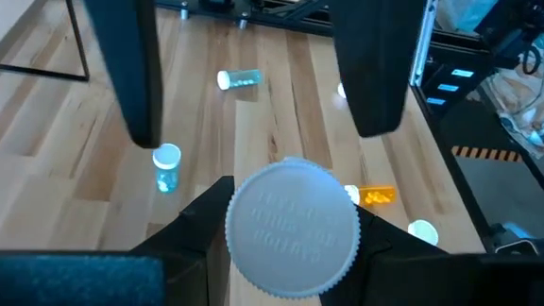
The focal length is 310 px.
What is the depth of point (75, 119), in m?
0.38
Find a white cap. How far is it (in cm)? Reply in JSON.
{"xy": [291, 219], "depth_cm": 6.4}
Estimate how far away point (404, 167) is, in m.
0.43
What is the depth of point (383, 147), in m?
0.45
